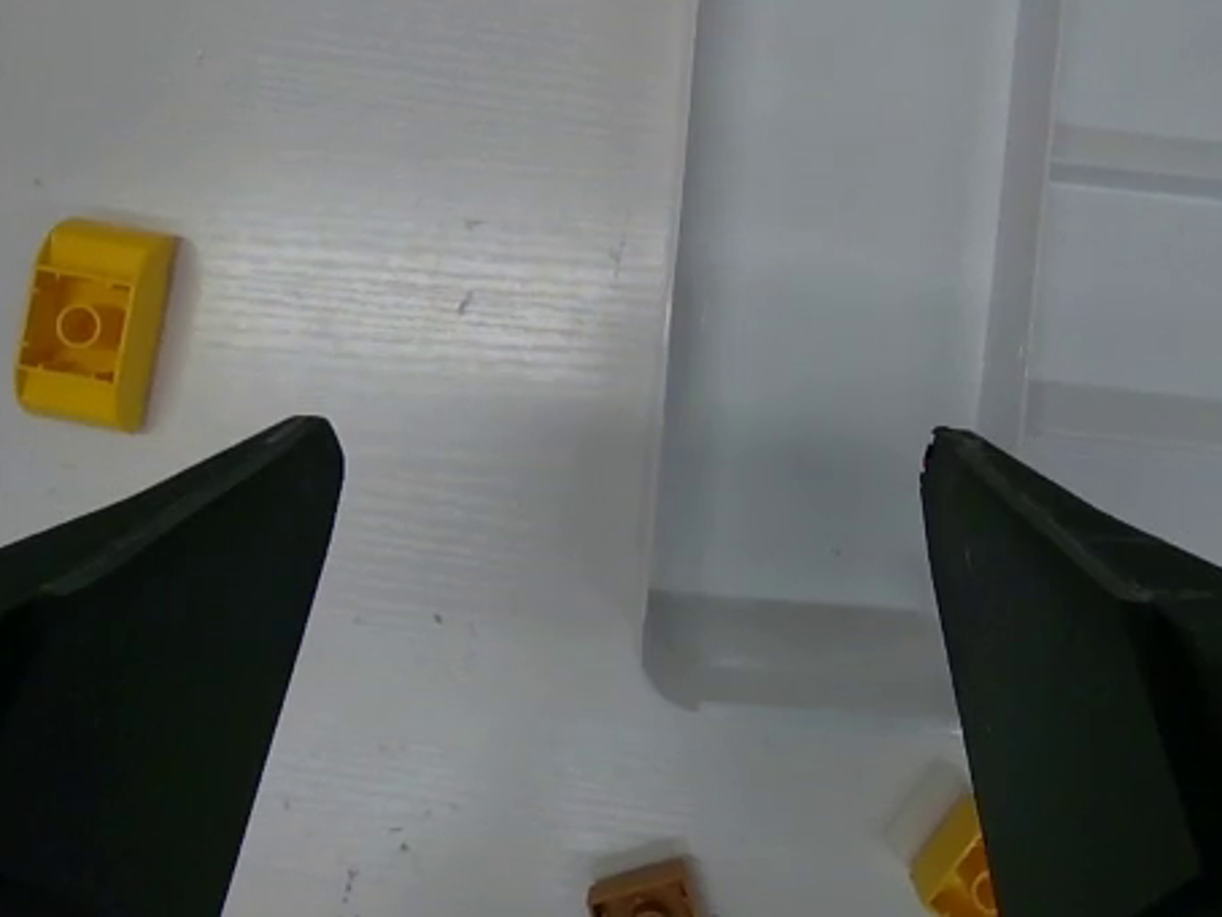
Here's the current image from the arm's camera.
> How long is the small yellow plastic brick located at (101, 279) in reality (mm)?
59 mm
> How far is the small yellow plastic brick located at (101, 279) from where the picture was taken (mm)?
311 mm
